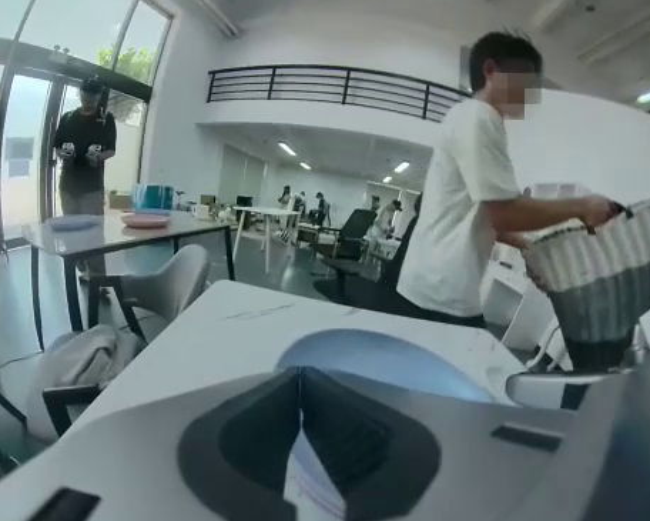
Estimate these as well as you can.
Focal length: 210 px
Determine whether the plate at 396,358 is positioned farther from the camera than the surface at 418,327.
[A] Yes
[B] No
B
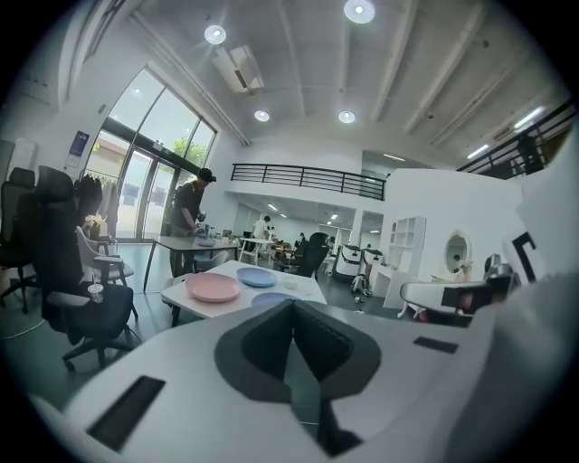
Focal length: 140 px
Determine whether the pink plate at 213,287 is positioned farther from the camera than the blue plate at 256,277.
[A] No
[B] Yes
A
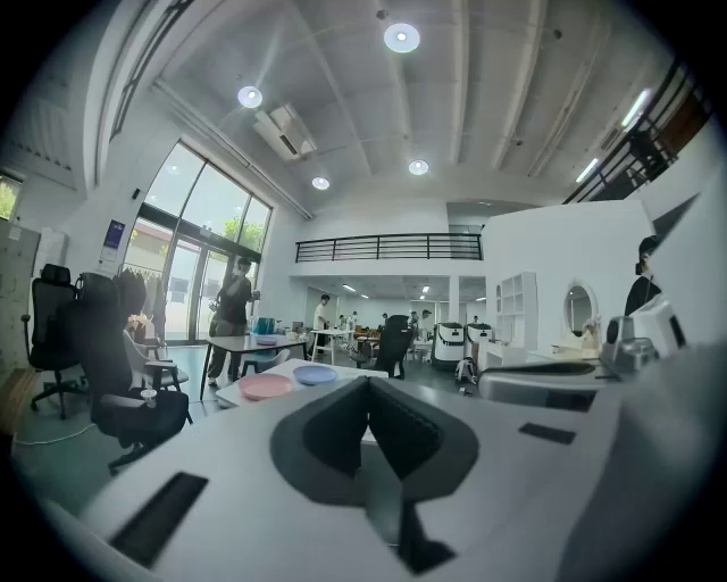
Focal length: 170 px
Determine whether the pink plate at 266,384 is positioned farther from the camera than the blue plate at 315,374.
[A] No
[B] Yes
A
